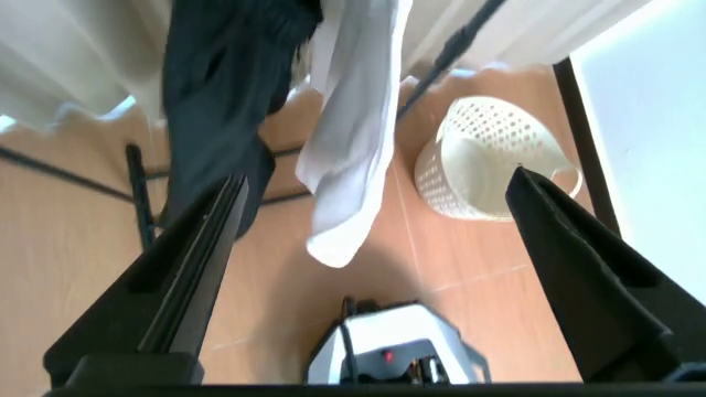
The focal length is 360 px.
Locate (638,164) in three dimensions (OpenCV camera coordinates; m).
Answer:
(1.052, -0.121, 1.297)

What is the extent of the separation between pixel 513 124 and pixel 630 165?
0.55 meters

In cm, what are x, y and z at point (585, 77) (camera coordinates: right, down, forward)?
(96.7, -49.5, 146.3)

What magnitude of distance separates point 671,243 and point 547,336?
1.741ft

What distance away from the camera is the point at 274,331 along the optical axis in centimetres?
122.6

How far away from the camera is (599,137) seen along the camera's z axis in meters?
1.43

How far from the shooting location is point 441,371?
3.477 ft

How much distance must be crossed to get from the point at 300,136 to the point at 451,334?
84.6cm

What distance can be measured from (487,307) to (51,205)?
61.96 inches

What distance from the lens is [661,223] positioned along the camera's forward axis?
1244 mm

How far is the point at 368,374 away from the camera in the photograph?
986 millimetres

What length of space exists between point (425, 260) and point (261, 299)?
2.002 feet

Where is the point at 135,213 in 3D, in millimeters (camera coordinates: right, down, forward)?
(-741, 53, 1229)

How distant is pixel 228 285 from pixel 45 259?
0.59 m

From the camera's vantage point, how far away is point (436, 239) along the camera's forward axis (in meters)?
1.38

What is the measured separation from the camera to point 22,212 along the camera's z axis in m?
1.17

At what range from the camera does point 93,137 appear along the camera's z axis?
49.39 inches

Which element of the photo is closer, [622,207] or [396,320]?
[396,320]

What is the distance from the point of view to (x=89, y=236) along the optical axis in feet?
3.91
